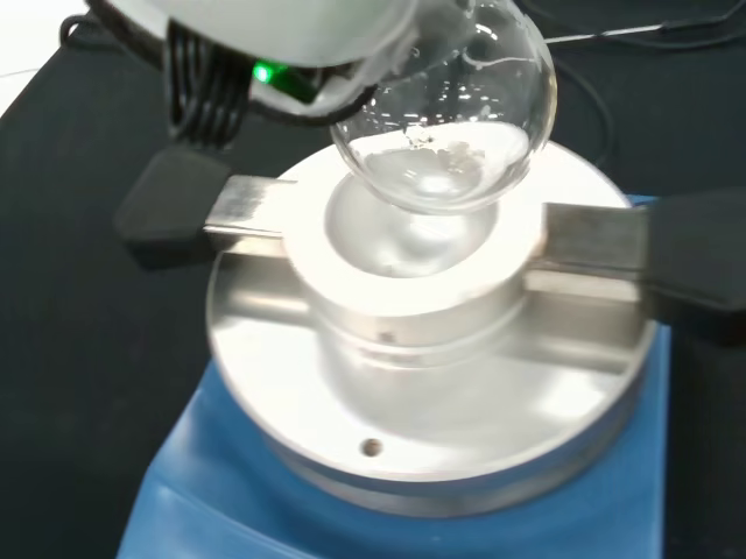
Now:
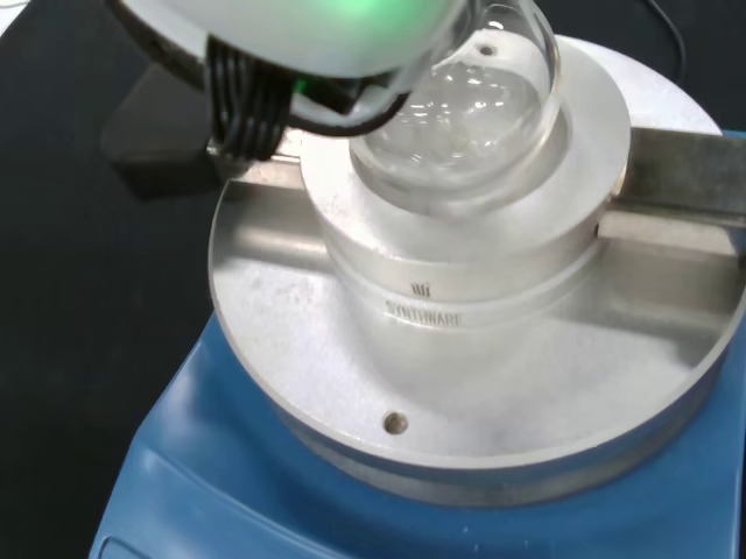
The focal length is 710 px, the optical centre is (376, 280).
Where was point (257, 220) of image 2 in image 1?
[247, 285]
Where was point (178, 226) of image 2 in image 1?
[170, 287]
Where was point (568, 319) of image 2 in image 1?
[508, 356]
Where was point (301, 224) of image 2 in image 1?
[285, 287]
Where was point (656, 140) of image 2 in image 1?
[564, 212]
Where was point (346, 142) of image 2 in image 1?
[323, 219]
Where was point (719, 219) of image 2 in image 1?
[618, 273]
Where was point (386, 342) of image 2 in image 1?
[361, 382]
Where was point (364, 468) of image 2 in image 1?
[346, 489]
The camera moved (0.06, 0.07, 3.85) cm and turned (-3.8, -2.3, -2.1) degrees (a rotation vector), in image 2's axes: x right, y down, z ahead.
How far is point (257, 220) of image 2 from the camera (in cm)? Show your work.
Same point in image 1: (247, 285)
Lens distortion: small
With the camera's turn undone = (247, 285) rotated by (3.8, 2.3, 2.1) degrees = (277, 234)
Disparity in x = 277 - 257 = 20 px
Pixels from centre = 277 - 376 = -99 px
Depth = (focal length * move right - pixels from centre * move ahead) / disparity = (710 * 0.06 - (-99) * 3.85) / 20 = (42.6 - (-381.15)) / 20 = 423.75 / 20 = 21.2 cm
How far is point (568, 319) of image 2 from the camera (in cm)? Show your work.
Same point in image 1: (508, 356)
Lens distortion: small
With the camera's turn undone = (508, 356) rotated by (3.8, 2.3, 2.1) degrees = (535, 314)
Disparity in x = 535 - 568 = -33 px
Pixels from centre = 535 - 376 = 159 px
Depth = (focal length * move right - pixels from centre * move ahead) / disparity = (710 * 0.06 - 159 * 3.85) / (-33) = (42.6 - 612.15) / (-33) = -569.55 / (-33) = 17.3 cm
